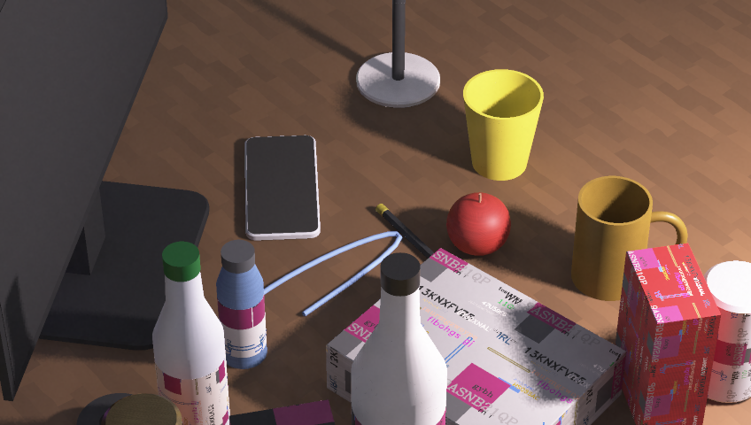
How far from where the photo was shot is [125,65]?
6.197 feet

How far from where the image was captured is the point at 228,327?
1.774 m

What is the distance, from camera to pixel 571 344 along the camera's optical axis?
1749 mm

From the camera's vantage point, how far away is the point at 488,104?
6.591ft

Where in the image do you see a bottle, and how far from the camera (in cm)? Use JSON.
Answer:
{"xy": [242, 305], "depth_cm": 175.1}

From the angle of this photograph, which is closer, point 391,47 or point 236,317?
point 236,317

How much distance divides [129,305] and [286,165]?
0.249m

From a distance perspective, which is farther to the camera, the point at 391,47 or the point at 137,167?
the point at 391,47

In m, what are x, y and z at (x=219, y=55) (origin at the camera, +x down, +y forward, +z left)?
(-0.173, 2.156, 0.172)

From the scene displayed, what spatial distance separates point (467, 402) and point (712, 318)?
223 millimetres

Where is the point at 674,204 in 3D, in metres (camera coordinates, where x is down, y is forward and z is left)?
(-0.008, 1.975, -0.301)

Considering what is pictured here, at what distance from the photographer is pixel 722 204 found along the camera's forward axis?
197.5cm

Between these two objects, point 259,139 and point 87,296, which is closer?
point 87,296

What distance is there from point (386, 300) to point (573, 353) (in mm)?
314

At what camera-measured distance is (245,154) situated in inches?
79.53

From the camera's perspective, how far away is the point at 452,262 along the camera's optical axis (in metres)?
1.828

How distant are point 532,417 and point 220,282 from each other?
303mm

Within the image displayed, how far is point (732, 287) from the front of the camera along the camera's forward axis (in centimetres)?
171.2

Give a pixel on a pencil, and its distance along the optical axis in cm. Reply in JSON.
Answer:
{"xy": [404, 230], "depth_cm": 193.3}
